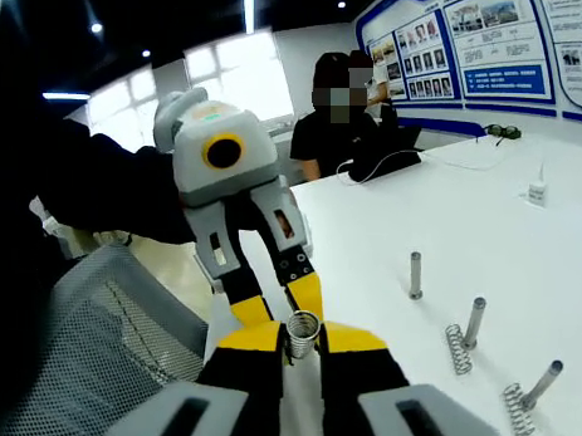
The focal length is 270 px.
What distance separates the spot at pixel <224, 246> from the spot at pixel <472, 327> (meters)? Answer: About 0.214m
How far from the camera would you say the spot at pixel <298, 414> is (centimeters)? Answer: About 18.3cm
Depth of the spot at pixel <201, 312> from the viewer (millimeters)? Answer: About 1627mm
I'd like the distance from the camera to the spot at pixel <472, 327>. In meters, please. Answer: About 0.177m
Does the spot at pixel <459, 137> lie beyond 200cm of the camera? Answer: Yep
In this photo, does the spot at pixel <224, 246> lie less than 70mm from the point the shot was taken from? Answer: Nope
